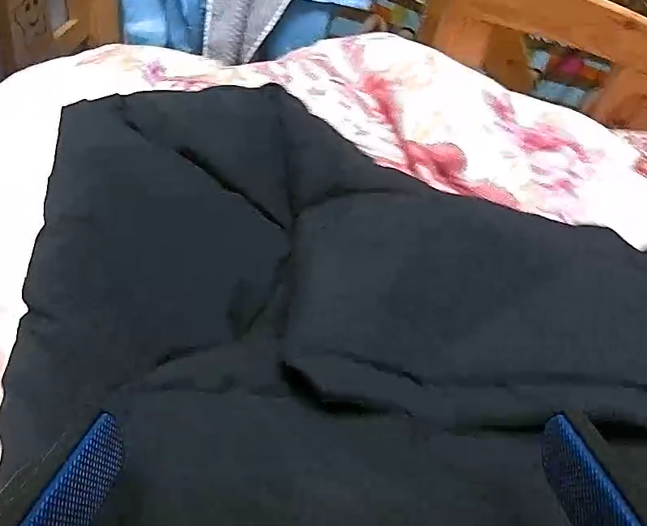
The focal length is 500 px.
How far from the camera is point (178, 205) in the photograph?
0.175 m

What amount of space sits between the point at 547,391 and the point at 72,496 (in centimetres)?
14.1

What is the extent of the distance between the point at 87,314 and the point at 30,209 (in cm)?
8.5

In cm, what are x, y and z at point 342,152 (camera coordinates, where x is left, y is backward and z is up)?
(-0.8, -20.7, 4.7)

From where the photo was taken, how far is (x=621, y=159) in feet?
0.918

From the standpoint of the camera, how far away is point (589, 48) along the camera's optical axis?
1.120 feet

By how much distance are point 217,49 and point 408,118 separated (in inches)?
20.07

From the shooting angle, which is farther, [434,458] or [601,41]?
[601,41]

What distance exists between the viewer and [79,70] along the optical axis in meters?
0.279

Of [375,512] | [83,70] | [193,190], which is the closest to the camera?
[375,512]

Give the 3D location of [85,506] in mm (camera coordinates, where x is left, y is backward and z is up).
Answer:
(49, -84, -50)

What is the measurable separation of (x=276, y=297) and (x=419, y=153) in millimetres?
139

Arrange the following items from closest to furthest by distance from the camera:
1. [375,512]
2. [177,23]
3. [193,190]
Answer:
[375,512]
[193,190]
[177,23]

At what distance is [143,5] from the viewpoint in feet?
2.126

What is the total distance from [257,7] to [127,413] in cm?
67.4

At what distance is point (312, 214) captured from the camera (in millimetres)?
188

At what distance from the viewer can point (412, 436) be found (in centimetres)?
14.0

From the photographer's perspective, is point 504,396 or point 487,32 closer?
point 504,396

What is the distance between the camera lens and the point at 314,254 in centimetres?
17.3

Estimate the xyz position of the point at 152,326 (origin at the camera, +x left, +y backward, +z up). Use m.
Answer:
(0.055, -0.152, -0.020)

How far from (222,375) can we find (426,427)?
65mm

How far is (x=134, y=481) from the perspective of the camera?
114mm

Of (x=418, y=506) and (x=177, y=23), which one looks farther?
(x=177, y=23)
